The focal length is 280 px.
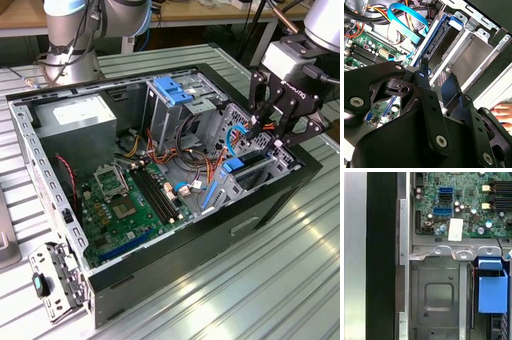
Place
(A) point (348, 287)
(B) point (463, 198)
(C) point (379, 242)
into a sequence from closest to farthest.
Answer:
(C) point (379, 242), (B) point (463, 198), (A) point (348, 287)

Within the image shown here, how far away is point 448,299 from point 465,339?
0.493 ft

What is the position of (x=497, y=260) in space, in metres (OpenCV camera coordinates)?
(0.049, 0.003, 0.191)

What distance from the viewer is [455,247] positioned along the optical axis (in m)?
0.331

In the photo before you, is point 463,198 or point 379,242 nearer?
point 379,242

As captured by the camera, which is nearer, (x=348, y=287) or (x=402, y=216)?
(x=402, y=216)

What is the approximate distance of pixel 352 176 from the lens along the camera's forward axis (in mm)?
368

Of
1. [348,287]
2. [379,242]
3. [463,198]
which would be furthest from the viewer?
[348,287]

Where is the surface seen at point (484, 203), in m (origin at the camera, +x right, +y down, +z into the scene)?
(0.065, -0.060, 0.310)

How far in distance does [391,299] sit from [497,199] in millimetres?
195

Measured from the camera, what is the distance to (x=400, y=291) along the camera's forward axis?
19.1cm

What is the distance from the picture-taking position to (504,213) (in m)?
0.324

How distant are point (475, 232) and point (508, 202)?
5.4cm

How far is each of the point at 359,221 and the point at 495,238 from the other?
175mm

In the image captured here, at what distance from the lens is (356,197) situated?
1.209 ft

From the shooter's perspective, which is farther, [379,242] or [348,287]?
[348,287]

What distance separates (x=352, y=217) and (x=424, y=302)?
14.2cm

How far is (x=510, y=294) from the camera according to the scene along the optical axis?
0.203 m

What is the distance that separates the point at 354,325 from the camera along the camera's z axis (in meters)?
0.376

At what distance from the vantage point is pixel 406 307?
0.634ft

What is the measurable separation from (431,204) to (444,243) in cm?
5.0

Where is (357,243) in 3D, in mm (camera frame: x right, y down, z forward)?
(-89, -17, 371)

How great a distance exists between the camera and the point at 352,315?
0.376m
